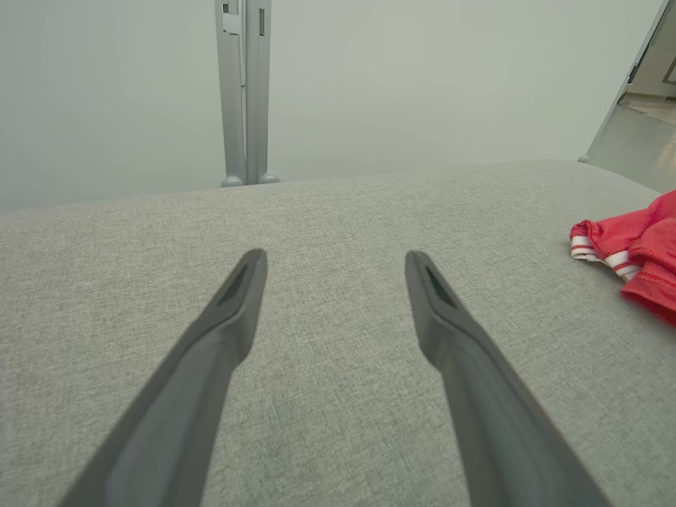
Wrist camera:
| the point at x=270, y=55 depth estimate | 21 inches |
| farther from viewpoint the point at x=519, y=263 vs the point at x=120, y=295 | the point at x=519, y=263 |
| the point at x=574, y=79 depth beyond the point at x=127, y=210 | 22 inches |
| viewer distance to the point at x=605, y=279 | 10 inches |
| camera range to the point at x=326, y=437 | 6 inches |
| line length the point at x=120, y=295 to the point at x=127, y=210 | 4 inches |
